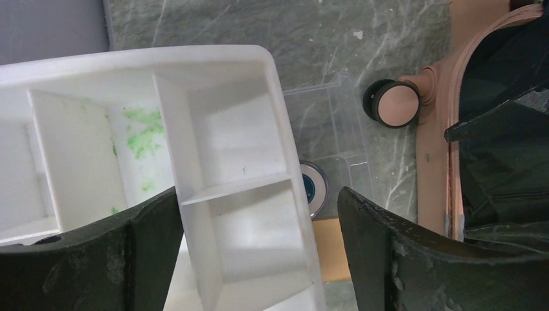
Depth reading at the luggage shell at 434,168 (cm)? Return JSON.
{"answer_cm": 29.8}

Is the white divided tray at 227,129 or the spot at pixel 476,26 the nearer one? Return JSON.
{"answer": "white divided tray at 227,129"}

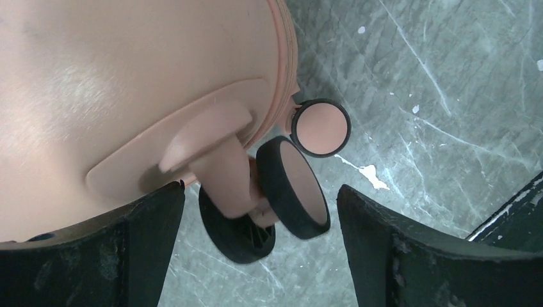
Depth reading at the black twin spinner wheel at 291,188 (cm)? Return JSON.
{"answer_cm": 12.1}

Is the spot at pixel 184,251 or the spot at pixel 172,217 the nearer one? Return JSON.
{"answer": "spot at pixel 172,217"}

